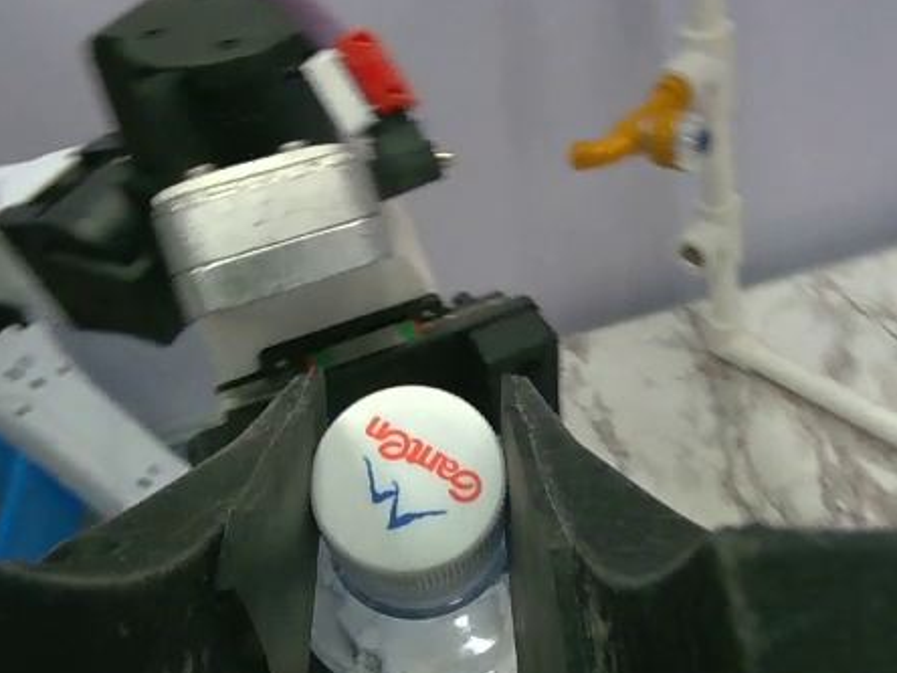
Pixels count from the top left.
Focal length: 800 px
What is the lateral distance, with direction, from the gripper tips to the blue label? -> Left 0.2 centimeters.
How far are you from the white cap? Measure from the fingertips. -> Approximately 3.3 centimeters.
